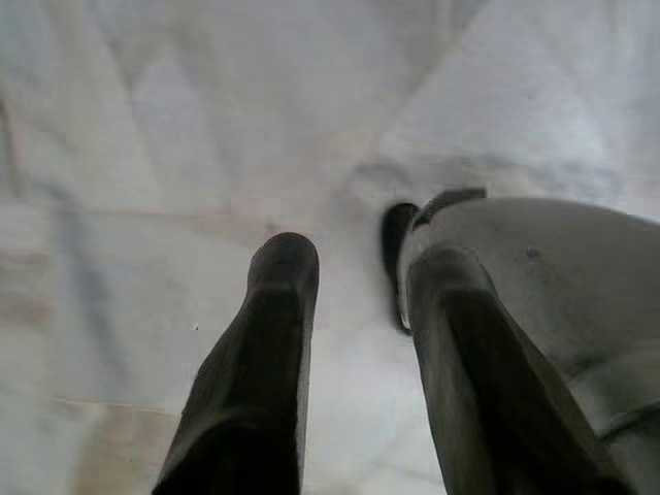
### Quick one: depth of pixel 385,216?
[1] 0.380 m
[2] 0.622 m
[2]

### What distance is pixel 139,72 from the camera at?
[1] 0.615 m
[2] 0.218 m
[3] 0.130 m
[4] 0.366 m
[1]

### Need the closer of pixel 25,159 and pixel 193,399 to the camera.
[1] pixel 25,159
[2] pixel 193,399
[2]

### Checking: how far is pixel 264,174 from my camera right now?
[1] 0.624 m
[2] 1.299 m
[3] 0.900 m
[1]

### How far into the scene is pixel 157,119, counting from the camera?
[1] 0.622 m
[2] 1.185 m
[1]

### Estimate the distance from the camera to pixel 119,434.
[1] 0.713 m
[2] 1.414 m
[1]

